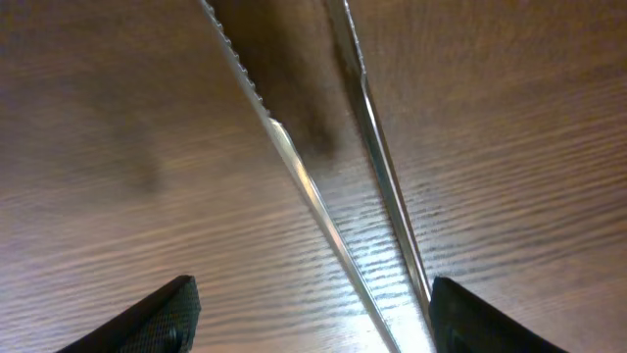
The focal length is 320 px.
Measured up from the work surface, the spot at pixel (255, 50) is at 0 centimetres.
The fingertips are 5 centimetres off the work surface.
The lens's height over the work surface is 13 centimetres.
